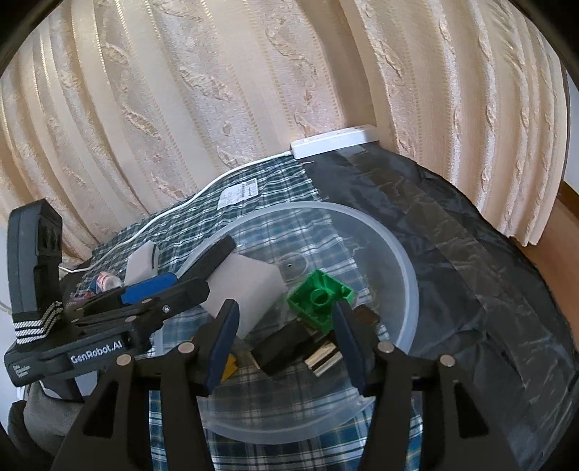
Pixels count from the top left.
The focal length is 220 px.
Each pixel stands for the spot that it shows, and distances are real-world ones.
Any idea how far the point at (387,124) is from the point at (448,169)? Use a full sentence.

A string stretched from the point at (387,124) to the point at (448,169) would measure 19.7 cm.

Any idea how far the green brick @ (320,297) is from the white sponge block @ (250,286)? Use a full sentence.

A string stretched from the green brick @ (320,297) to the white sponge block @ (250,286) would measure 5.6 cm.

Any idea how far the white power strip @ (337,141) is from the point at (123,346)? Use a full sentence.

A string stretched from the white power strip @ (337,141) to the point at (123,346) would measure 45.6 cm.

